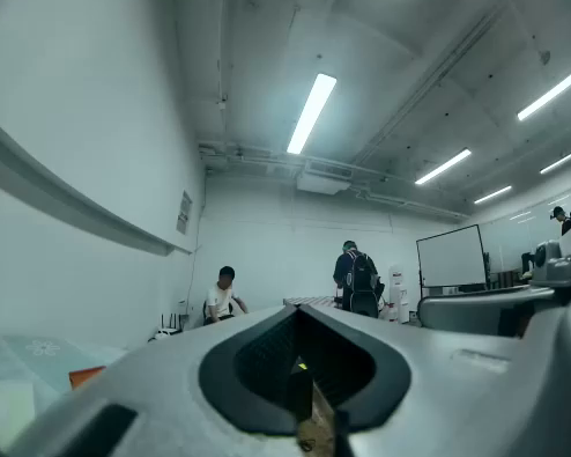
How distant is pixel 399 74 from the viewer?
1.44m

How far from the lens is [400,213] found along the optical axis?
422.5 cm

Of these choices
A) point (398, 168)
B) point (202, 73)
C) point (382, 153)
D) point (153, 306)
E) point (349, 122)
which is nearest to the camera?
point (202, 73)

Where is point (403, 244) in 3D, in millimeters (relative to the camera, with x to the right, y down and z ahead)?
(3040, 439, 3965)

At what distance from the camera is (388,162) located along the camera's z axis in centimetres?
325.5

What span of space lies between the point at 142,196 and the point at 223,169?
81.67 inches

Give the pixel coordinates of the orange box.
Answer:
(86, 376)

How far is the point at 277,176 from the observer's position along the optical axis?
351.3 cm

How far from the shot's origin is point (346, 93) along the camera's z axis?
1.81m

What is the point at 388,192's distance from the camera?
368.8cm

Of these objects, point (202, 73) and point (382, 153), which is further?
point (382, 153)

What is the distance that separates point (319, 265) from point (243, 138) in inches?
103.92

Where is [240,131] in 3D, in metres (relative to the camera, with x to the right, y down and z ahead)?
(-0.689, -1.486, 2.417)

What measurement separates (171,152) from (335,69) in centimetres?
206.4

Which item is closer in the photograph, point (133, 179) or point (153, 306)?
point (133, 179)

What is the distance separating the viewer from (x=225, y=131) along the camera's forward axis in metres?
2.18

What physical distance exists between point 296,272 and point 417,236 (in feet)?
12.18

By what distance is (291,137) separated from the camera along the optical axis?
202.3 cm
